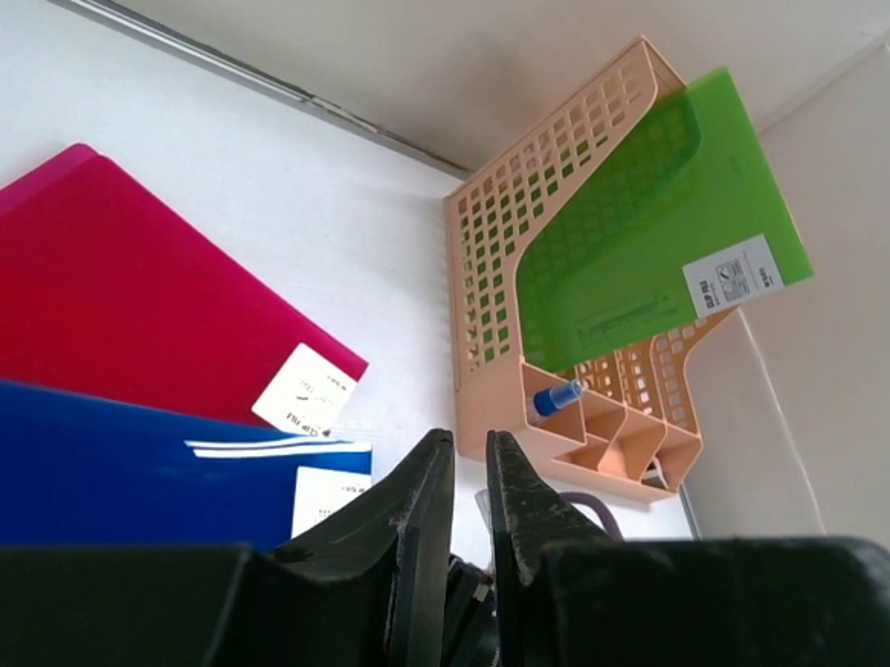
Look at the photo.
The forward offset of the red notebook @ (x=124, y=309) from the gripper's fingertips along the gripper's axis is 0.186 meters.
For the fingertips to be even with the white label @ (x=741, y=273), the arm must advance 0.295 meters.
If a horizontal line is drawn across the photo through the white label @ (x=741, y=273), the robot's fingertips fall below it.
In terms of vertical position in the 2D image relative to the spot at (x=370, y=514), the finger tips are further up.
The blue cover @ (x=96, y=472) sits 0.276 meters from the gripper's fingertips.
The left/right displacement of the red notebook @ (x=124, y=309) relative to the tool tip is 0.225 meters left.
